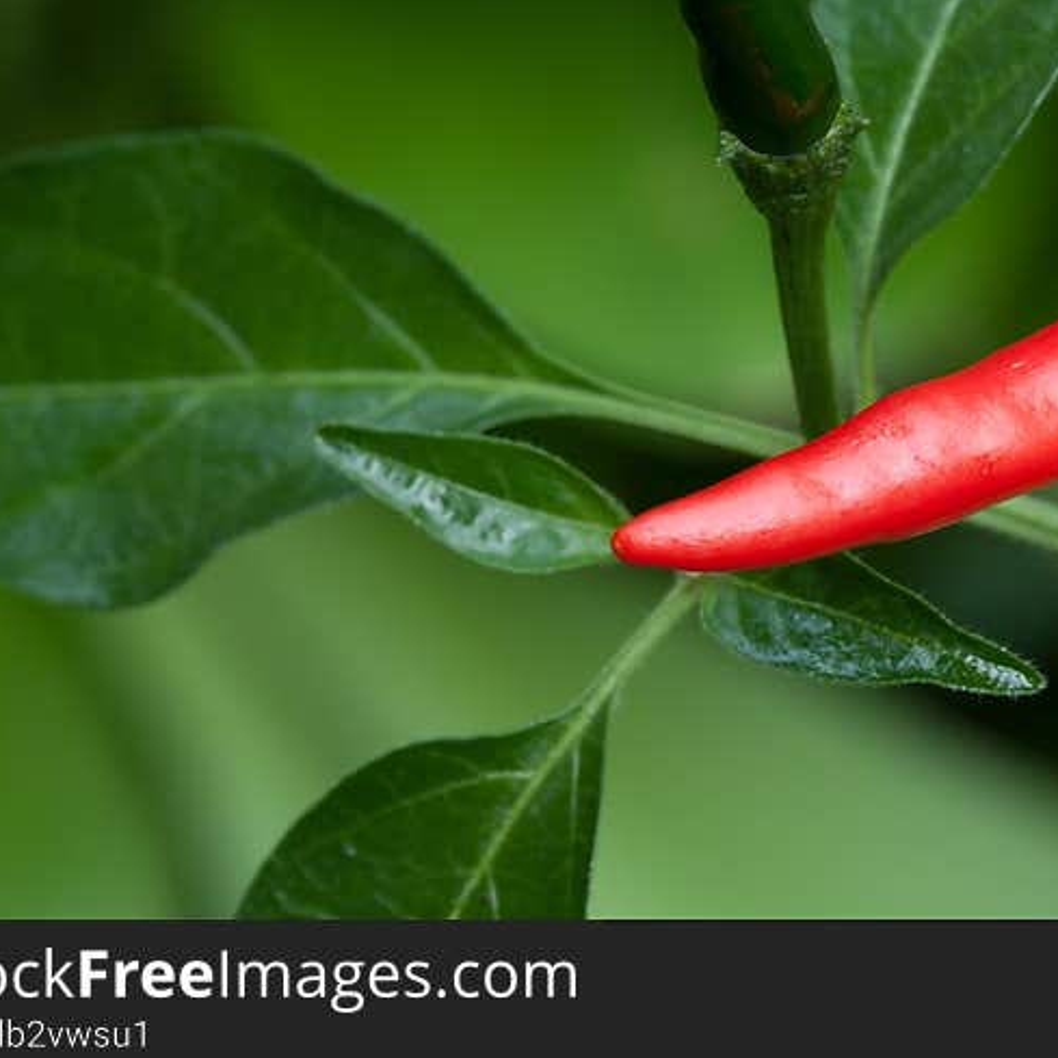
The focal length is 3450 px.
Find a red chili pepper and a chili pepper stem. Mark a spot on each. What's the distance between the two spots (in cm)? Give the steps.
Red chili pepper: at (1054, 403), depth ≈ 19.2 cm
Chili pepper stem: at (801, 252), depth ≈ 19.0 cm
Gap in the image plane ≈ 1.6 cm
Depth gap = 19.2 - 19.0 = 0.2 cm
Total distance = √(gap in the image plane² + depth gap²) = √(1.6² + 0.2²) = 1.6 cm
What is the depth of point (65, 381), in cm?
22.8
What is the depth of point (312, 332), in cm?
22.6
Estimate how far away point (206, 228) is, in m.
0.23
